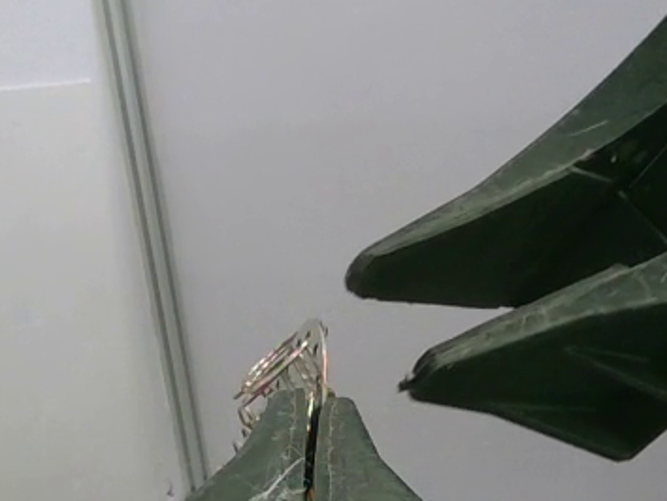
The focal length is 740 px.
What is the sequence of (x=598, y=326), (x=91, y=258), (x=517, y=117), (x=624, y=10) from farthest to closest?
(x=91, y=258), (x=517, y=117), (x=624, y=10), (x=598, y=326)

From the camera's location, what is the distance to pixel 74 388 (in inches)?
33.08

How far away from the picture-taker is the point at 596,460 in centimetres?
78.2

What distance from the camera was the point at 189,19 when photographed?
85.9 cm

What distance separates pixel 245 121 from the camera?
86.1cm

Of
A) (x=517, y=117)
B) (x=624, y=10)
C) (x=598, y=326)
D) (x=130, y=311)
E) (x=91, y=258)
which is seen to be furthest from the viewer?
(x=130, y=311)

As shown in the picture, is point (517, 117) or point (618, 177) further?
point (517, 117)

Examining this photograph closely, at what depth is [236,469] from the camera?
9.9cm

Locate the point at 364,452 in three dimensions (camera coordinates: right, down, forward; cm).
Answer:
(0.5, 3.0, 10.8)

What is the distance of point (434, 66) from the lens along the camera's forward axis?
75.6 cm

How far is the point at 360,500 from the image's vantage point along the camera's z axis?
8.8 centimetres

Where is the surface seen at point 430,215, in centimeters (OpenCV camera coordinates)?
(2.5, -0.9, 19.3)

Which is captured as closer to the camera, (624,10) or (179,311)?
(624,10)

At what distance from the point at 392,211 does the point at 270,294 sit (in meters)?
0.196

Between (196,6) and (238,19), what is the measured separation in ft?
0.182

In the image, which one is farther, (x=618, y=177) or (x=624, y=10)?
(x=624, y=10)

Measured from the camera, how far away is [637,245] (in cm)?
21.0

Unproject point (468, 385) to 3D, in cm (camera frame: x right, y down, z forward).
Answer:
(3.1, 3.1, 16.9)

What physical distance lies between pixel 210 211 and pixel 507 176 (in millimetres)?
744

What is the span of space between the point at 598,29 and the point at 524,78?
0.247ft

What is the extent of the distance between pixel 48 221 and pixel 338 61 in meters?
0.359

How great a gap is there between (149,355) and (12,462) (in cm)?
24.0

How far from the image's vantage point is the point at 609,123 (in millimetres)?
198
